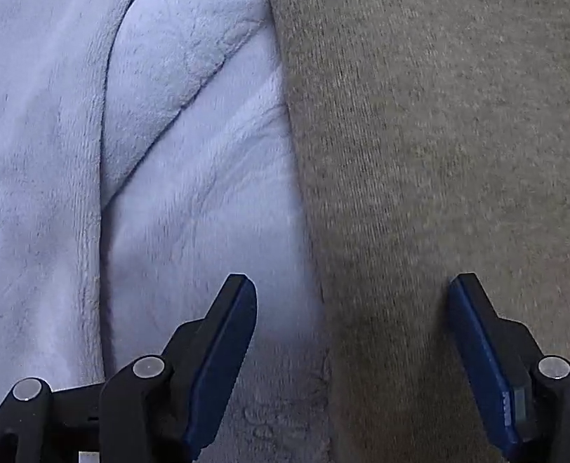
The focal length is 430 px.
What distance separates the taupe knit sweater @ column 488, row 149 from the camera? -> About 126 mm.
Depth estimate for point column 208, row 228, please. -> About 150 mm from the camera.
